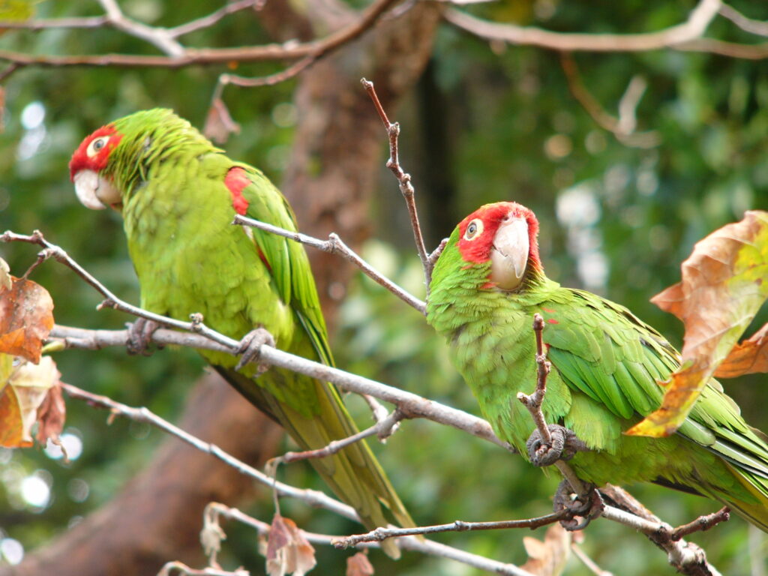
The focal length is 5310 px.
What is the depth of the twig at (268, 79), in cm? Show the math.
Edge pixels: (218, 83), (314, 63)
Real span ≈ 5.6 cm
Span in the image = √((314 - 218)² + (83 - 63)²) = 98 px
Depth = focal length × real span / span in the image = 5310 × 5.6 / 98 = 303.4 cm
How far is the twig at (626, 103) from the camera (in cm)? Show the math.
Edge pixels: (559, 54), (659, 142)
Real span ≈ 8.8 cm
Span in the image = √((659 - 559)² + (142 - 54)²) = 133 px
Depth = focal length × real span / span in the image = 5310 × 8.8 / 133 = 351.3 cm
